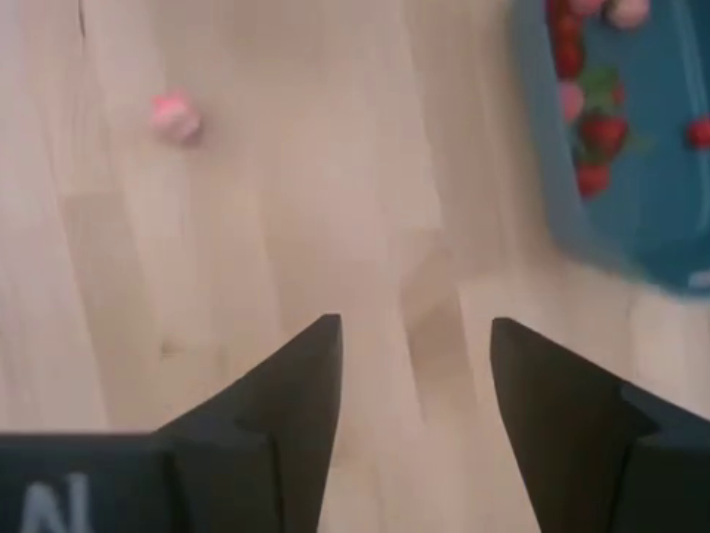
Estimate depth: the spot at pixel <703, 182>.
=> 39.0 cm.
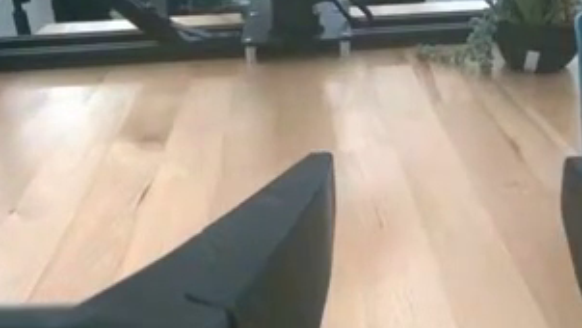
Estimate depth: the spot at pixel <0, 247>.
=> 43.9 cm.
